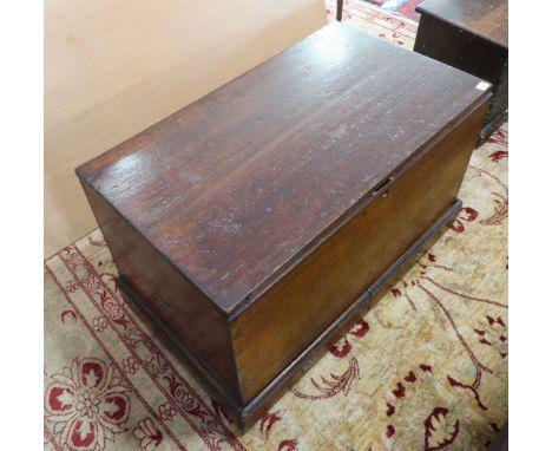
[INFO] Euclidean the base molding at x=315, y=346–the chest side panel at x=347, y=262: 0.25 metres
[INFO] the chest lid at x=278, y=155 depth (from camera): 1.72 metres
